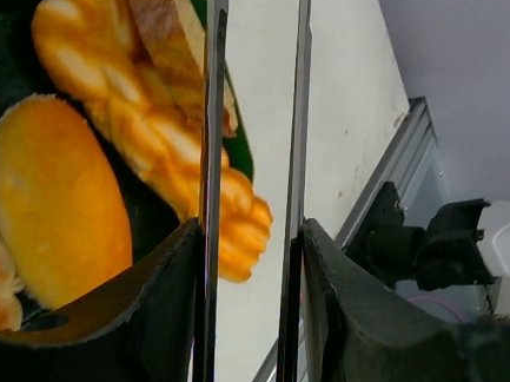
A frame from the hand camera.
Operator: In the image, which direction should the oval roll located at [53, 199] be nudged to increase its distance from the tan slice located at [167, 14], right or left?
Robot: left
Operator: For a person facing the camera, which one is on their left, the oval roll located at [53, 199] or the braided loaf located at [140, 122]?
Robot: the braided loaf
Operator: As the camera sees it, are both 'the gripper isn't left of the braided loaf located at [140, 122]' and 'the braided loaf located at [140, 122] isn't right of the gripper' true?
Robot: yes
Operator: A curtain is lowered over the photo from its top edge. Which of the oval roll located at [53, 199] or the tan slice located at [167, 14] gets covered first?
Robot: the tan slice
